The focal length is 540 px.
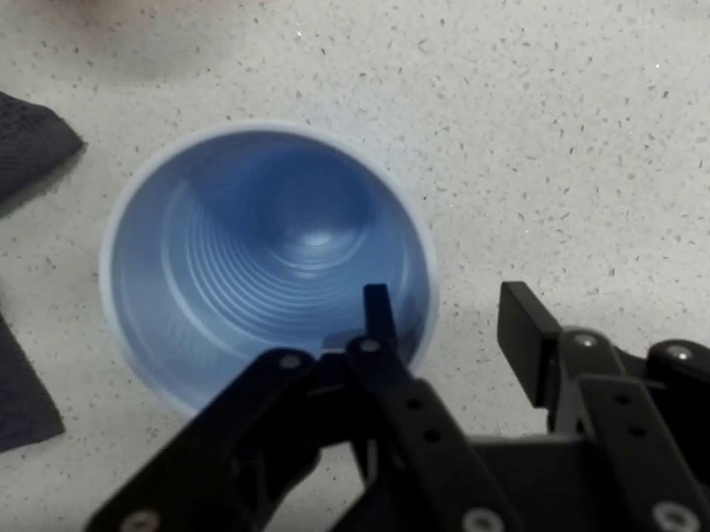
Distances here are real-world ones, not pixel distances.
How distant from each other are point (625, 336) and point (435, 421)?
0.212 m

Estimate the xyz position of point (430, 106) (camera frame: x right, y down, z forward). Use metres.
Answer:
(0.034, -0.072, 0.243)

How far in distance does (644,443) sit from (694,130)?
0.675 feet

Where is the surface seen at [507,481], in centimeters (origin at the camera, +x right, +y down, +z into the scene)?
(2.4, 3.4, 8.6)

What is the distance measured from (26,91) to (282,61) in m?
0.126

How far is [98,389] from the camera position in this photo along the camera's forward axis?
0.296 metres

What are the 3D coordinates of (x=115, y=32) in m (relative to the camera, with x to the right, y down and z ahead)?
(-0.110, -0.107, 0.245)

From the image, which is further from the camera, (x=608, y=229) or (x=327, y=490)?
(x=327, y=490)

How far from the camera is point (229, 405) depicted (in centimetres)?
10.5

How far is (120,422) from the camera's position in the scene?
0.301 meters

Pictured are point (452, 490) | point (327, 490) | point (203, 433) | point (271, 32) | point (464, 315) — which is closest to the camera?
point (452, 490)

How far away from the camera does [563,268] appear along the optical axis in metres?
0.259

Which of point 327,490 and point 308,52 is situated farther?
point 327,490

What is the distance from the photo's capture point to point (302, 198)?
0.245m

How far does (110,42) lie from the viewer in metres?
0.247

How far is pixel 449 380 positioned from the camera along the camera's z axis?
278 mm

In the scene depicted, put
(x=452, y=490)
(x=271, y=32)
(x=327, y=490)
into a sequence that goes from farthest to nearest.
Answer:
(x=327, y=490), (x=271, y=32), (x=452, y=490)

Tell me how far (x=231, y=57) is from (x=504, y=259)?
0.519 ft

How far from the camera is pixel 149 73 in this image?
0.249 metres

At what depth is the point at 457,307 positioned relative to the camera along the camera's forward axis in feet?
0.879

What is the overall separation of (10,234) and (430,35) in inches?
9.08

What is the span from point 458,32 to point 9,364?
286 mm

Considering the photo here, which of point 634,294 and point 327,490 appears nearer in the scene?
point 634,294
